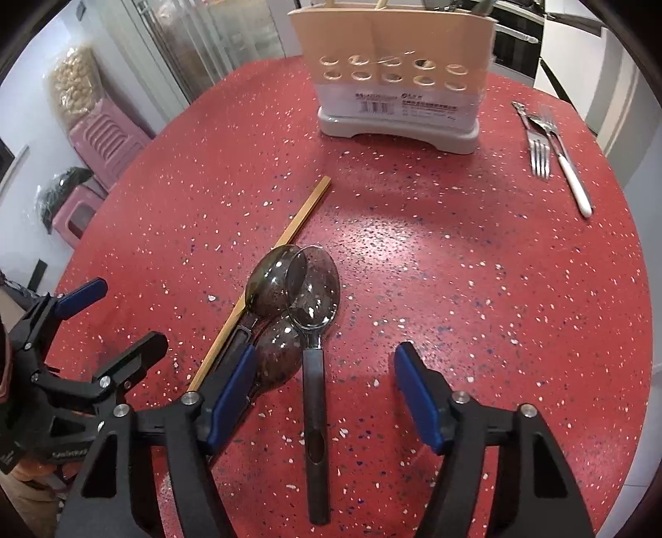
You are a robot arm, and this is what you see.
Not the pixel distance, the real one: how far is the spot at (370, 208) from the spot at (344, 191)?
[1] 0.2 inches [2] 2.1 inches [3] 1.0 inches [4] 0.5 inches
3
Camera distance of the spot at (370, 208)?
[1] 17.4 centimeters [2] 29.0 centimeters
1
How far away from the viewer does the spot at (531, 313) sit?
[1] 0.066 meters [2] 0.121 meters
2
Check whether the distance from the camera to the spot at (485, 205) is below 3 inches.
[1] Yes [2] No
2
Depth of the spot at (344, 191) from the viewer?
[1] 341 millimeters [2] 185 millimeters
2
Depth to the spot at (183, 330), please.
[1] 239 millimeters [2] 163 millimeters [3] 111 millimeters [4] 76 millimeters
2
